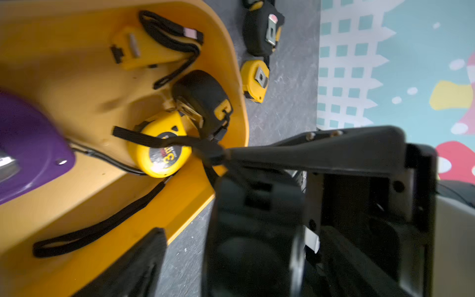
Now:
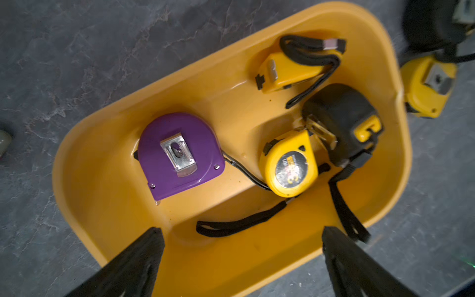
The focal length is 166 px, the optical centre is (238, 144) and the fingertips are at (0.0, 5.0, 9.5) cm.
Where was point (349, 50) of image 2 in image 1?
[206, 43]
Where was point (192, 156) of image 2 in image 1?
[8, 154]
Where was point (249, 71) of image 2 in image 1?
[101, 38]
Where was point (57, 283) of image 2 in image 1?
out of view
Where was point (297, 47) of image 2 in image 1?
[158, 26]
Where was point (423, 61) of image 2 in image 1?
[254, 63]
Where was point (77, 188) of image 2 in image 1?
out of view
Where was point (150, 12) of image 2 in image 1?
out of view
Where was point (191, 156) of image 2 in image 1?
[5, 154]
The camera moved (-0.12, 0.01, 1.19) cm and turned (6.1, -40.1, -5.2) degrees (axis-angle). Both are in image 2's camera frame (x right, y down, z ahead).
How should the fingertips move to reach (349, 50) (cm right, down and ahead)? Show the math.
Match in image 1: (206, 43)
Lens distortion: small
With the camera's turn undone = (206, 43) rotated by (-6.1, 40.1, 5.2) degrees = (339, 57)
Parallax in x = 339 - 349 = -10 px
Pixels from centre = 339 - 238 = 101 px
Depth = (focal length × move right - pixels from centre × move ahead) / parallax = (166 × (-0.12) - 101 × 1.19) / (-10) = (-19.92 - 120.19) / (-10) = -140.11 / (-10) = 14.0 cm
Right of the camera ≈ 9.4 cm
Down from the camera ≈ -7.5 cm
From the fingertips = (right, down, depth) - fingertips = (9.4, -7.5, 14.0) - (0.0, 5.0, 9.5) = (9.4, -12.5, 4.5) cm
Between the fingers? no
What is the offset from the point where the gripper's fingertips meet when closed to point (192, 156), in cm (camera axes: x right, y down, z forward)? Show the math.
Match in image 1: (8, 154)
Lens distortion: small
With the camera's turn undone = (8, 154) rotated by (-6.1, 40.1, 5.2) degrees = (195, 156)
Parallax in x = 195 - 192 = 3 px, too small to triangulate
Depth ≈ 14.5 cm
Right of the camera = (x - centre x) × depth / focal length = (192 - 238) × 14.5 / 166 = -4.0 cm
Down from the camera = (y - centre y) × depth / focal length = (156 - 144) × 14.5 / 166 = 1.0 cm
From the fingertips = (right, down, depth) - fingertips = (-4.0, 1.0, 14.5) - (0.0, 5.0, 9.5) = (-4.0, -4.0, 5.0) cm
Between the fingers? no
